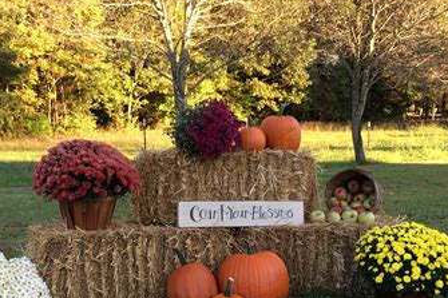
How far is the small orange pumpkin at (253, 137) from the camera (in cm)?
431.2
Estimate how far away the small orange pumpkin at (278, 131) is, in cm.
445.7
